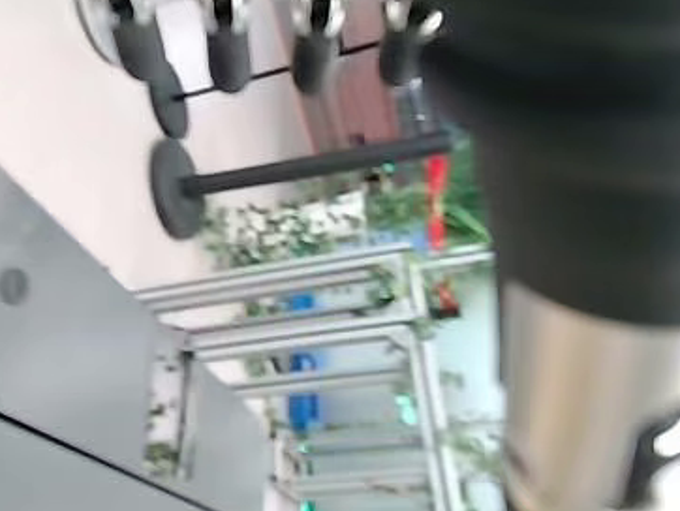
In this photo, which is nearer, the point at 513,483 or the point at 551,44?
the point at 551,44

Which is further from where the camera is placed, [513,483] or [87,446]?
[87,446]

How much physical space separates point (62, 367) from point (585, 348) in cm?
33.6

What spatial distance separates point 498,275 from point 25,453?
30.2 cm

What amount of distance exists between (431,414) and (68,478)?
64.9cm

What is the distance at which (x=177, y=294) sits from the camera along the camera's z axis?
3.783 ft

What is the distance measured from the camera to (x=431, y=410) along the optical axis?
905 mm

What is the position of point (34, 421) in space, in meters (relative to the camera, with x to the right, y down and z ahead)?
(-0.167, 0.091, 0.315)

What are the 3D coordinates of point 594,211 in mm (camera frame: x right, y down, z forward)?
(29, -5, 70)

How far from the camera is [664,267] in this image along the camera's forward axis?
71 millimetres

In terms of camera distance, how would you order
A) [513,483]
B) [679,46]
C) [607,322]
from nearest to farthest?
[679,46] < [607,322] < [513,483]

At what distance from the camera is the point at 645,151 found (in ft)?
0.204

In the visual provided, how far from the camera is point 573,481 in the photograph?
0.334 ft

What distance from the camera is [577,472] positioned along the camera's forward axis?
0.100m

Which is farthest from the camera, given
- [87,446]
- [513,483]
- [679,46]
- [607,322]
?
[87,446]

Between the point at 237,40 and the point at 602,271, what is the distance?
0.400 feet

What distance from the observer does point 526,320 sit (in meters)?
0.090

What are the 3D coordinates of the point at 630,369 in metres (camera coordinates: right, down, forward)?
(0.039, 0.015, 0.083)

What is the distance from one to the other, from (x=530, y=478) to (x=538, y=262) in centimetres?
4.8

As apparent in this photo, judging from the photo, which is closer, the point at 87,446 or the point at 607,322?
the point at 607,322

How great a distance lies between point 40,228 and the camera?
34.6 cm

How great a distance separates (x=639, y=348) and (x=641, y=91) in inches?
1.44

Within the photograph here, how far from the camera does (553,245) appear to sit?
77 mm
